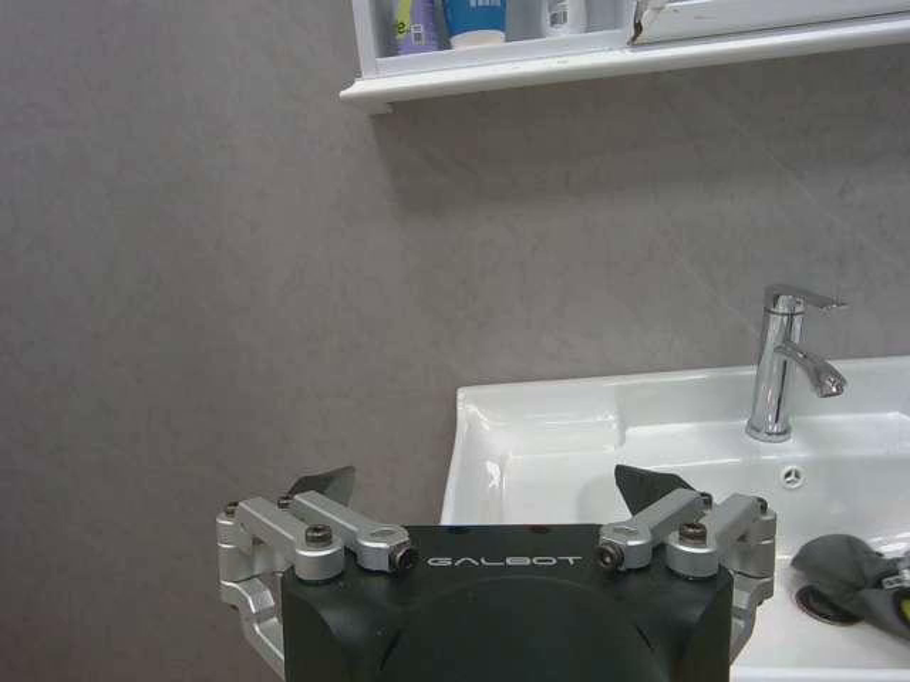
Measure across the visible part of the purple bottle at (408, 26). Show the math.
Real size ≈ 4.7 cm
Edges: (393, 28), (436, 23)
Apparent size = √((436 − 393)² + (28 − 23)²) = 43 px
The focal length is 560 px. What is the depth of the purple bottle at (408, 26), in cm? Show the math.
Depth = focal length × real size ÷ apparent size = 560 × 4.7 ÷ 43 = 61.2 cm
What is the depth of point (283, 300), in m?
0.776
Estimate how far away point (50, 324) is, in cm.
81.3
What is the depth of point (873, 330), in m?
0.731
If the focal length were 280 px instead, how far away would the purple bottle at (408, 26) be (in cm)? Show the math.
Depth = focal length × real size ÷ apparent size = 280 × 4.7 ÷ 43 = 30.6 cm
